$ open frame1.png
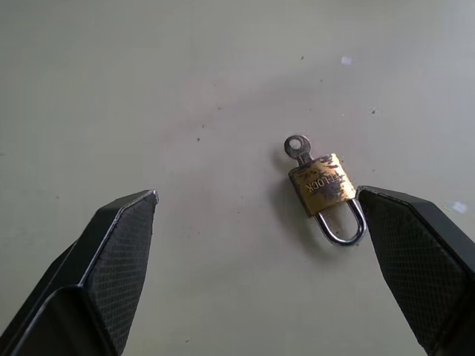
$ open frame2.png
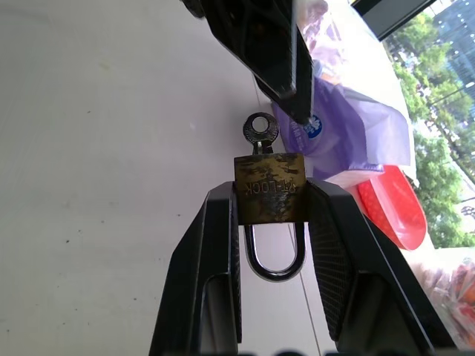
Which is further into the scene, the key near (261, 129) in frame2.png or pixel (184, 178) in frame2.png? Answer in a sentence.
From the camera's viewpoint, the farther of the key near (261, 129) in frame2.png and pixel (184, 178) in frame2.png is pixel (184, 178) in frame2.png.

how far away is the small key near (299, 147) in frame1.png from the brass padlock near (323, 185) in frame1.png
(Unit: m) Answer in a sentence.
The brass padlock near (323, 185) in frame1.png and the small key near (299, 147) in frame1.png are 0.022 metres apart.

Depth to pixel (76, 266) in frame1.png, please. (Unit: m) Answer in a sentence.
The range from the camera to pixel (76, 266) in frame1.png is 0.060 metres.

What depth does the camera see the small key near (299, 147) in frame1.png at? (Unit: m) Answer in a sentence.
Looking through the camera, the small key near (299, 147) in frame1.png is about 0.140 metres away.

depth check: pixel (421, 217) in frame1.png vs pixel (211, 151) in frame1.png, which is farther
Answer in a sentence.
When pixel (421, 217) in frame1.png and pixel (211, 151) in frame1.png are compared by camera distance, the farther is pixel (211, 151) in frame1.png.

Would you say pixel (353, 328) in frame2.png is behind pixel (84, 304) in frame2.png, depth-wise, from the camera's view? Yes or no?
no

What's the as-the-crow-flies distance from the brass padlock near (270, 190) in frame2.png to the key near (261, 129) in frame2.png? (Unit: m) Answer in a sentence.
From the brass padlock near (270, 190) in frame2.png to the key near (261, 129) in frame2.png it is 0.023 metres.

